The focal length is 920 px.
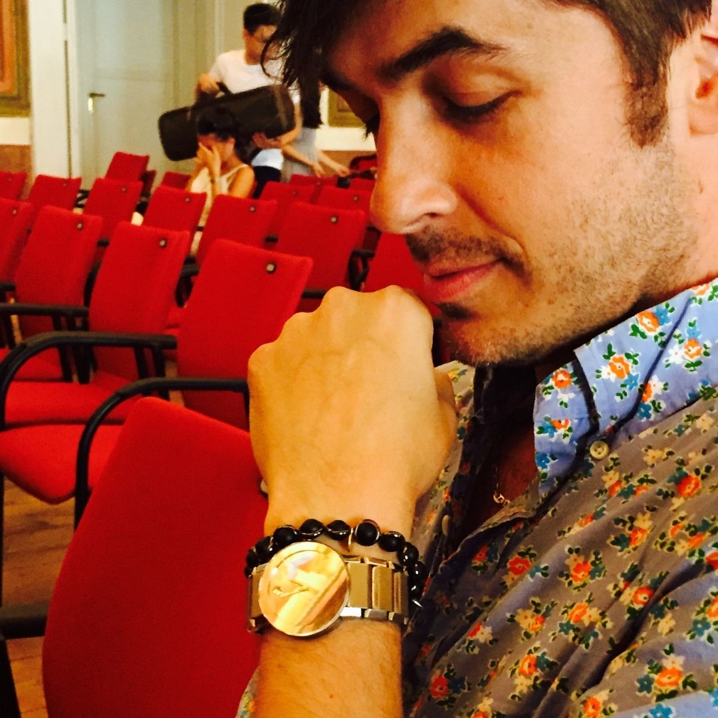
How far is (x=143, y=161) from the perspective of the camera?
288 inches

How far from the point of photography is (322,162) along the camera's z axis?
26.2ft

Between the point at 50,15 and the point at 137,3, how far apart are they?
1782 mm

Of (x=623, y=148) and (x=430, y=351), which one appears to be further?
(x=430, y=351)

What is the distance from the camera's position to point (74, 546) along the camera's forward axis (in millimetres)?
1223

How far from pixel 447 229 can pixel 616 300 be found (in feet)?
0.55

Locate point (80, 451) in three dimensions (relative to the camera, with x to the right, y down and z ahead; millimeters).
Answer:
(-590, 197, 1958)

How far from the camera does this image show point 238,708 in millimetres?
945

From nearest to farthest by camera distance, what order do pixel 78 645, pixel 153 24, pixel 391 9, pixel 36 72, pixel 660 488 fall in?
pixel 660 488
pixel 391 9
pixel 78 645
pixel 36 72
pixel 153 24

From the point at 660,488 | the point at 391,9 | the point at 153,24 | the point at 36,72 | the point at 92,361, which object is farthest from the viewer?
the point at 153,24

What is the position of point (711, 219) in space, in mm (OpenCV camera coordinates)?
(315, -125, 824)

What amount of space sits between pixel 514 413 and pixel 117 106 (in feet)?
31.3

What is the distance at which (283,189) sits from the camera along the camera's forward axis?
5.22m

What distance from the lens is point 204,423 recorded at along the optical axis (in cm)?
115

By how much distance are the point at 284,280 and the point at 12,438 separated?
769 mm

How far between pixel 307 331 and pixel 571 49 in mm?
387

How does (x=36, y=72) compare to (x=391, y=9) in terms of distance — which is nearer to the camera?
(x=391, y=9)

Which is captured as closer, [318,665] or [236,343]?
[318,665]

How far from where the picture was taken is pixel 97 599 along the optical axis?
1163 millimetres

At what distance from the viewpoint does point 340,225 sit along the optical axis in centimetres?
372

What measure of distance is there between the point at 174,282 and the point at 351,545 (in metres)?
2.04

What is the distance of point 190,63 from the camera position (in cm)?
981

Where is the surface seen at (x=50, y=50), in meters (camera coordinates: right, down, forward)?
(-2.71, -2.71, 8.11)
